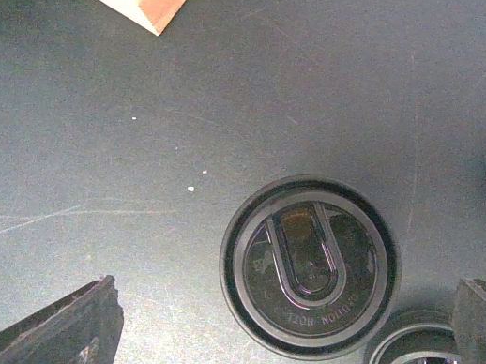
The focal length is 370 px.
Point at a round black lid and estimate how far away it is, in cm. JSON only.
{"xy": [311, 265], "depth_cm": 17.1}
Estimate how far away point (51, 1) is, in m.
0.338
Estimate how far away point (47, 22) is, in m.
0.334
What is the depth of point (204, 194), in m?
0.299
